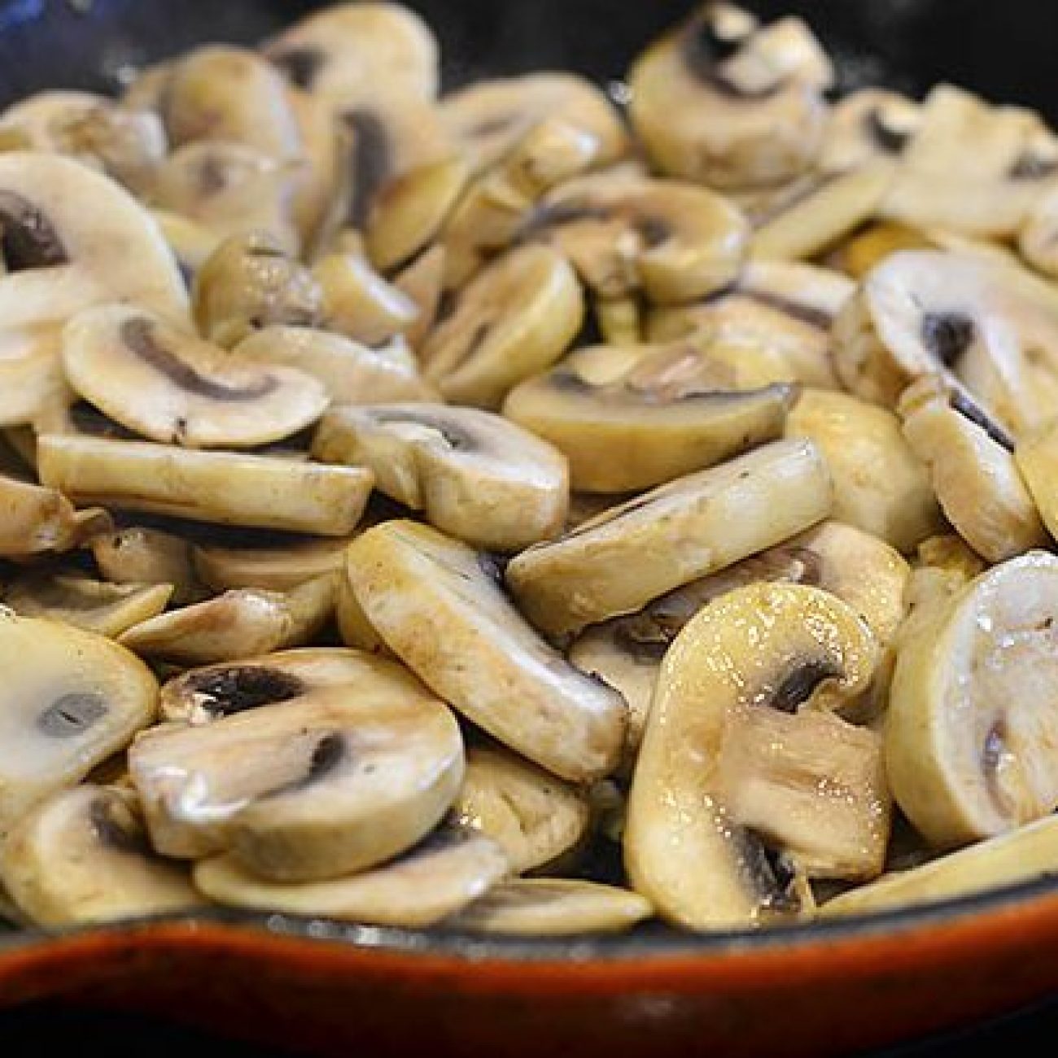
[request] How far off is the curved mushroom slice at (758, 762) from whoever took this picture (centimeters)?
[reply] In camera coordinates, the curved mushroom slice at (758, 762) has a depth of 32.3 cm.
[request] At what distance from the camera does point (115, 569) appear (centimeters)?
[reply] Point (115, 569) sits 35.2 cm from the camera.
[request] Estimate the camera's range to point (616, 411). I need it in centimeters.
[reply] Point (616, 411) sits 36.8 cm from the camera.
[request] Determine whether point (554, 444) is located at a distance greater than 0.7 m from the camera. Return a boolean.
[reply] false
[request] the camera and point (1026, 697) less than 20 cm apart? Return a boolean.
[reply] false
